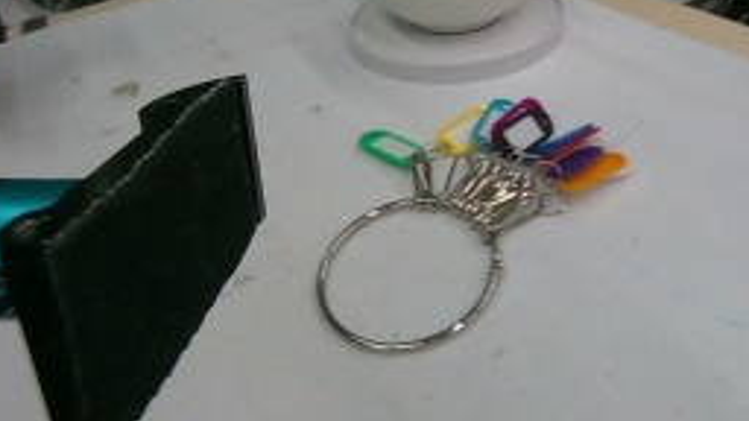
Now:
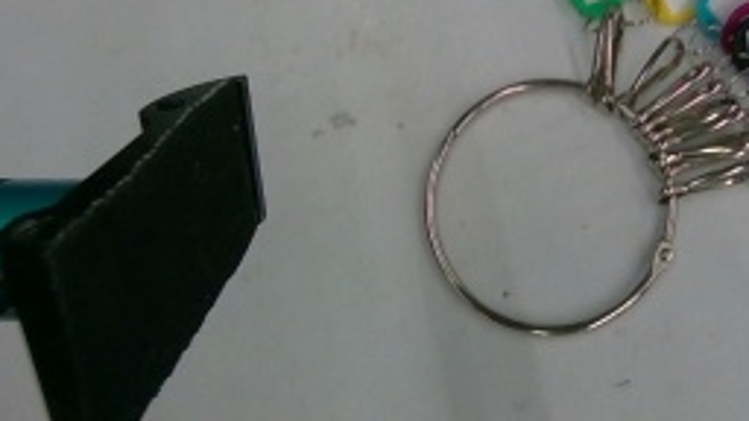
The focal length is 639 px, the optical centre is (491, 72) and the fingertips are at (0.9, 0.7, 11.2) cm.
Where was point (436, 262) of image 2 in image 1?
[341, 333]
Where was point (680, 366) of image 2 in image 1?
[534, 327]
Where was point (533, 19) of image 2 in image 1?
[368, 181]
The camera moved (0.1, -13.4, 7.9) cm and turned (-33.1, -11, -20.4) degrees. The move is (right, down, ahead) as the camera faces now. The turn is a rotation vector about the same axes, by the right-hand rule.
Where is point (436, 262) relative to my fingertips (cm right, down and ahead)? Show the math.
Same point in image 1: (341, 333)
Lens distortion: small
Without the rotation = (341, 333) rotated by (33.1, 11, 20.4) degrees = (459, -89)
Disparity in y = -89 - 262 = -351 px
Pixels from centre = -89 - 72 = -161 px
Depth = (focal length * move down - pixels from centre * move ahead) / disparity = (639 * (-13.4) - (-161) * 7.9) / (-351) = (-8562.6 - (-1271.9)) / (-351) = -7290.7 / (-351) = 20.8 cm
Right of the camera = (x - centre x) * depth / focal length = (436 - 491) * 20.8 / 639 = -1.8 cm
Down from the camera = (y - centre y) * depth / focal length = (262 - 72) * 20.8 / 639 = 6.2 cm
From the fingertips = (right, down, depth) - fingertips = (-1.8, 6.2, 20.8) - (0.9, 0.7, 11.2) = (-2.7, 5.5, 9.6) cm
Between the fingers? no
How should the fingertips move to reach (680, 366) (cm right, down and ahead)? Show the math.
Same point in image 1: (534, 327)
Lens distortion: small
Without the rotation = (534, 327) rotated by (33.1, 11, 20.4) degrees = (631, -27)
Disparity in y = -27 - 366 = -393 px
Pixels from centre = -27 - 72 = -99 px
Depth = (focal length * move down - pixels from centre * move ahead) / disparity = (639 * (-13.4) - (-99) * 7.9) / (-393) = (-8562.6 - (-782.1)) / (-393) = -7780.5 / (-393) = 19.8 cm
Right of the camera = (x - centre x) * depth / focal length = (680 - 491) * 19.8 / 639 = 5.9 cm
Down from the camera = (y - centre y) * depth / focal length = (366 - 72) * 19.8 / 639 = 9.1 cm
From the fingertips = (right, down, depth) - fingertips = (5.9, 9.1, 19.8) - (0.9, 0.7, 11.2) = (5.0, 8.4, 8.6) cm
Between the fingers? no
